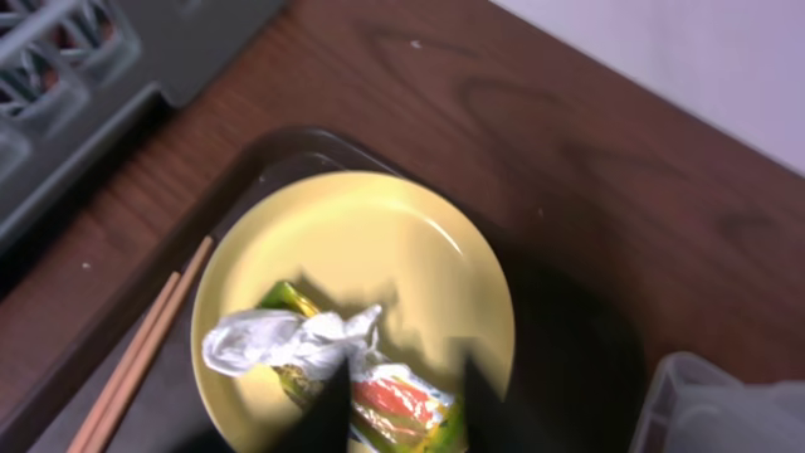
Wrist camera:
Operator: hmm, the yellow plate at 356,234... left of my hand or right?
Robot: left
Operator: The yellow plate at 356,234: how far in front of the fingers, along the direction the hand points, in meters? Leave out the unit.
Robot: 0.17
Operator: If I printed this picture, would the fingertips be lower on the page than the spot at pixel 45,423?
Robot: no
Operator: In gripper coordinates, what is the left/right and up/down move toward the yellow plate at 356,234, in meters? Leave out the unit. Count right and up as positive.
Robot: -0.03, -0.05
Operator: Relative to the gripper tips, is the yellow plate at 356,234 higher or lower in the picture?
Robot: higher
